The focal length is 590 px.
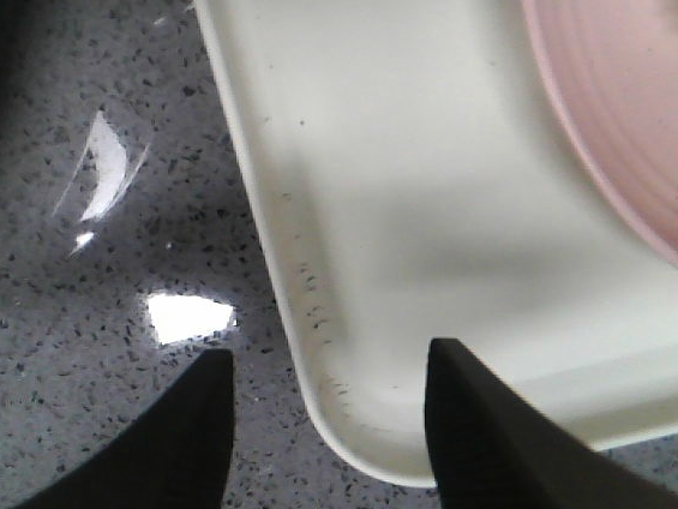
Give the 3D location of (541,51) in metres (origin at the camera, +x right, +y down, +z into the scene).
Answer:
(0.046, -0.046, 0.133)

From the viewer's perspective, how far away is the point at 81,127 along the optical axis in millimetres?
158

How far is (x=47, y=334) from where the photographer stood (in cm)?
17.2

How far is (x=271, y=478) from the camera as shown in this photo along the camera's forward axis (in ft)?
0.612

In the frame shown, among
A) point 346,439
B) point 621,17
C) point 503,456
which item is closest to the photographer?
point 503,456

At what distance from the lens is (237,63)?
0.154 meters

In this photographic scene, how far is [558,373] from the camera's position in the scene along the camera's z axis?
0.178m

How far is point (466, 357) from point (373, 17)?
0.306 ft

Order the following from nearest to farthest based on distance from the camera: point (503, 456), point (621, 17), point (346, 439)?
1. point (503, 456)
2. point (621, 17)
3. point (346, 439)

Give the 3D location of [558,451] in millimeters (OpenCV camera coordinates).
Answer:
(29, 26, 80)

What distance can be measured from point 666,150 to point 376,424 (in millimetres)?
108

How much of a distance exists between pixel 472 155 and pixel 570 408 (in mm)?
79

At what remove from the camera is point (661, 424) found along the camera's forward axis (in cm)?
16.6

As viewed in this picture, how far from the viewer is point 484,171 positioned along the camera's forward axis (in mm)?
165

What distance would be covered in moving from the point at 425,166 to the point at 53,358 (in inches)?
4.77

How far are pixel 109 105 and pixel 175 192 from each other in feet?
0.094

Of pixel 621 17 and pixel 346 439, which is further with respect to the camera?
pixel 346 439

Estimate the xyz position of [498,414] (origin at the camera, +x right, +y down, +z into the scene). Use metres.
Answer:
(0.024, 0.024, 0.089)

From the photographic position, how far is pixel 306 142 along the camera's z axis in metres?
0.160

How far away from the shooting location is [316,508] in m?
0.188

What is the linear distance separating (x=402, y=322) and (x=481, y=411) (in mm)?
85

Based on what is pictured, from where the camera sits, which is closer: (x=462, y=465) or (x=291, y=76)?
(x=462, y=465)

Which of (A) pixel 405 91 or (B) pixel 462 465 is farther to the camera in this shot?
(A) pixel 405 91
